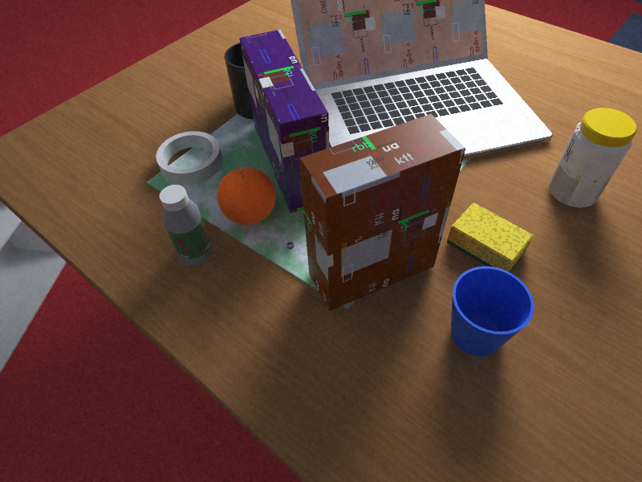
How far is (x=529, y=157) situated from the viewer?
28.62 inches

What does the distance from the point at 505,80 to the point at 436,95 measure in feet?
0.426

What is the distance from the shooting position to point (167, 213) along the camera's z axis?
55.4cm

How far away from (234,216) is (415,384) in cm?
30.2

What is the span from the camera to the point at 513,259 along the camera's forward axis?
57.1 centimetres

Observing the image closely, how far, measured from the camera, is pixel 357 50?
821mm

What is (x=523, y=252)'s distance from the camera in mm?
605

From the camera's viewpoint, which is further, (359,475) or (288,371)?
(288,371)

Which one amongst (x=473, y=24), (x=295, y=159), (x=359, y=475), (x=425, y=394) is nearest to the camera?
(x=359, y=475)

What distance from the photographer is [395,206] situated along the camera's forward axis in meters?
0.471

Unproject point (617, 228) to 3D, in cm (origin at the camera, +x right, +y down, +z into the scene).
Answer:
(39.6, -1.7, 63.8)

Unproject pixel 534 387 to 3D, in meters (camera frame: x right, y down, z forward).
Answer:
(0.228, 0.156, 0.509)

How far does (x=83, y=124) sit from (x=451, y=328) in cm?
68.1

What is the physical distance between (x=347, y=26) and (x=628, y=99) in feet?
1.609

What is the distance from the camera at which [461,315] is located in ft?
1.570

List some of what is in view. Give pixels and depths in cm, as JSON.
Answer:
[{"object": "laptop", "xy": [411, 71], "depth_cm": 85.0}, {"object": "sponge", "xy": [489, 238], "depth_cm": 59.1}, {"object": "box", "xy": [378, 207], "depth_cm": 46.0}]

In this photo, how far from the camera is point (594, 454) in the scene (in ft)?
1.532

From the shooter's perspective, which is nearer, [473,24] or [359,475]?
[359,475]
